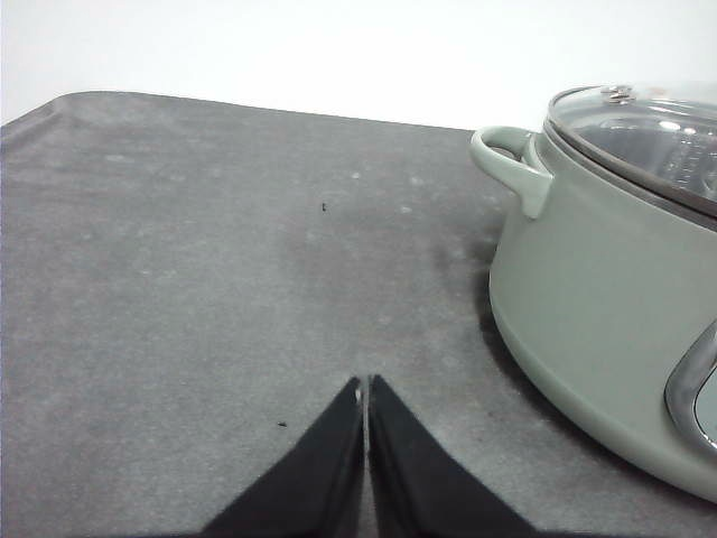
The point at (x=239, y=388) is 0.00m above the work surface.
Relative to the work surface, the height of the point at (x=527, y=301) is 0.06m.
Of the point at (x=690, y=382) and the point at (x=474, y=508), the point at (x=474, y=508) is higher.
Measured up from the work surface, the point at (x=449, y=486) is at 0.15m.
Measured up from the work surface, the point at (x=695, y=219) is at 0.14m.
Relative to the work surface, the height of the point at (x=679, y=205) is 0.14m.
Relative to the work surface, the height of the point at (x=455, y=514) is 0.15m.
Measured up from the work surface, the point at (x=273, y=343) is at 0.00m.
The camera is 0.21m above the work surface.
